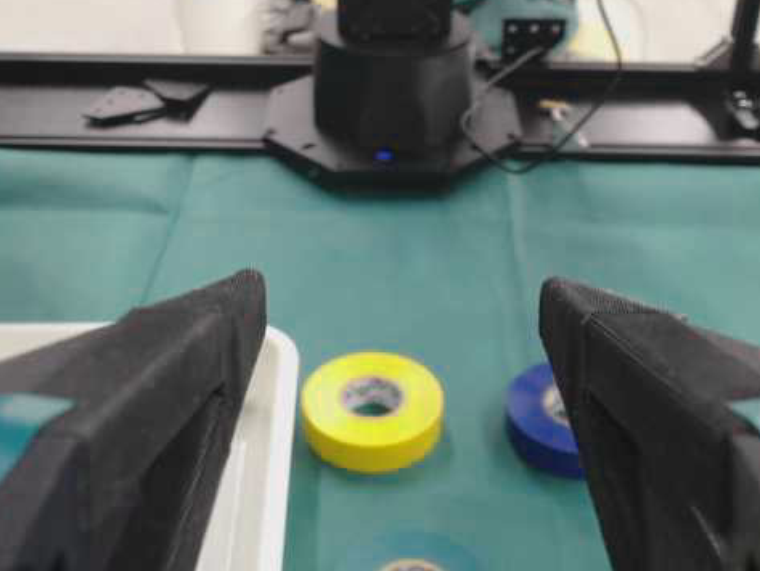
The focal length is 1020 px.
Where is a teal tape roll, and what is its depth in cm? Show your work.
Pixel: (410, 563)
Opposite edges: (338, 566), (481, 566)
Size in the image = 481 - 338 = 143 px
Real size ≈ 6.4 cm
Distance = focal length × real size / size in the image = 1020 × 6.4 / 143 = 45.7 cm
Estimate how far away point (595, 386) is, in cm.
13.6
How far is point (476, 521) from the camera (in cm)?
49.7
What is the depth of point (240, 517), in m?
0.49
